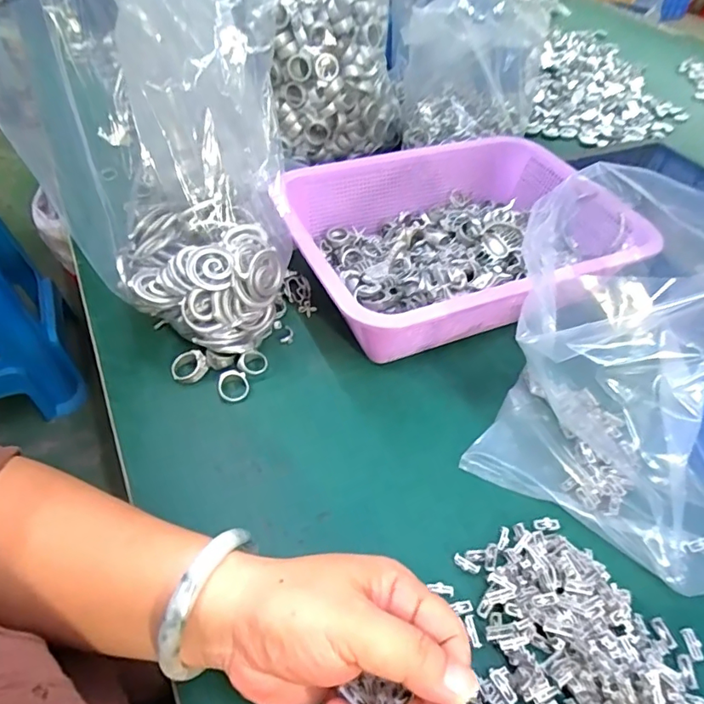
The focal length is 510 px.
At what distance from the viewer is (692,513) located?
33.6cm

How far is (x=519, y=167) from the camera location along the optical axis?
0.557m

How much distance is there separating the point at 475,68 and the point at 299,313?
0.382 metres

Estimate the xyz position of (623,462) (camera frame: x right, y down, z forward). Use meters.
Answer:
(0.196, 0.079, 0.370)

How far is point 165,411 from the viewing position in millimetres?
388

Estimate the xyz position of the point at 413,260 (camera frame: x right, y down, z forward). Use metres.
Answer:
(0.058, -0.085, 0.480)

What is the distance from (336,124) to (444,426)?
0.368 metres

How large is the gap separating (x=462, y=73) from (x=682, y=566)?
54.9cm

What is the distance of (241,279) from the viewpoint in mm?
387

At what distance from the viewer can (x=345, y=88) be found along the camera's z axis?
550mm

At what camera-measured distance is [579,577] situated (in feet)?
1.011

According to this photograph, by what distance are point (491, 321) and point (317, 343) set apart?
15.1 centimetres

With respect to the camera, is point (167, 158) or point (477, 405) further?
point (167, 158)

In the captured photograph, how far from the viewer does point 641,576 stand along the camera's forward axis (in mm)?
320

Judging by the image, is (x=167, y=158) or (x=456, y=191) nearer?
(x=167, y=158)

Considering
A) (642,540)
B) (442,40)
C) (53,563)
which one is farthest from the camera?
(442,40)

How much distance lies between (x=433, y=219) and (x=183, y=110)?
0.891ft

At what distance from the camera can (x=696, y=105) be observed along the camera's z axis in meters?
0.821

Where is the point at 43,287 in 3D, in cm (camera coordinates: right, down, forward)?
(-75.5, -15.7, 125.9)

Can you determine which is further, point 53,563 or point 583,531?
point 583,531

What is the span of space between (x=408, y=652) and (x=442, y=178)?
46.4 centimetres

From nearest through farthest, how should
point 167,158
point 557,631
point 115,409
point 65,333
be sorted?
1. point 557,631
2. point 115,409
3. point 167,158
4. point 65,333

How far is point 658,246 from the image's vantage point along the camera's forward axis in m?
0.427
